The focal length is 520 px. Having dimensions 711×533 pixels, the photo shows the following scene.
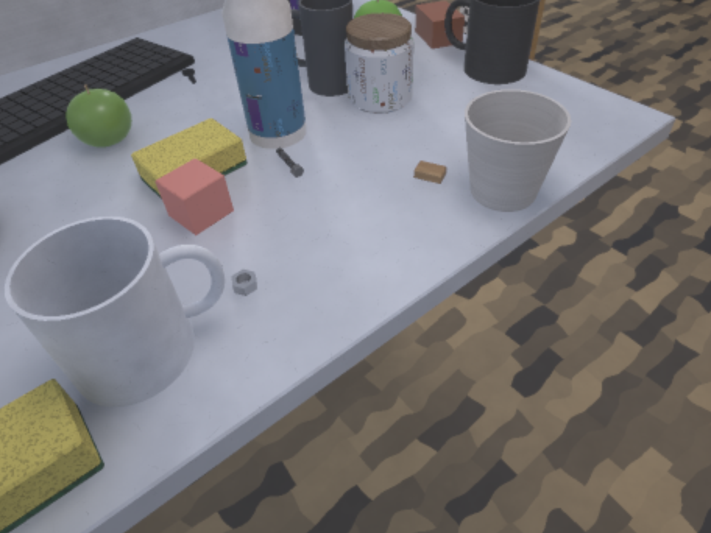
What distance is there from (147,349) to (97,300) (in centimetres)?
8.8

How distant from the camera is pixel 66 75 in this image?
700 millimetres

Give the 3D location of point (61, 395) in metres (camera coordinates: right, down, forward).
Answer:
(-0.190, 0.082, 0.344)

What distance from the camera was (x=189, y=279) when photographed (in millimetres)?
456

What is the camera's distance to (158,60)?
0.722 metres

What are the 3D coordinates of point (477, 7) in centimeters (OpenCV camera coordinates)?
(14.8, -31.6, 60.5)

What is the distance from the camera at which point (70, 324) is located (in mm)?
307

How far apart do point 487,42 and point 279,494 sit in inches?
40.50

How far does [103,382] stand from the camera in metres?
0.353

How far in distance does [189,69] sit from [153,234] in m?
0.342

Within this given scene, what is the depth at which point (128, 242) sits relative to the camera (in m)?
0.376

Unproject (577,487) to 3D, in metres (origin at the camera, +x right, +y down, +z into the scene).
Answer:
(0.487, 0.480, 1.179)

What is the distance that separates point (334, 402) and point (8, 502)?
3.485 feet

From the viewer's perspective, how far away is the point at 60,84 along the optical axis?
684 millimetres

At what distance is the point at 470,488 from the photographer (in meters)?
1.189

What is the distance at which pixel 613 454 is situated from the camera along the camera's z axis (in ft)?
4.006
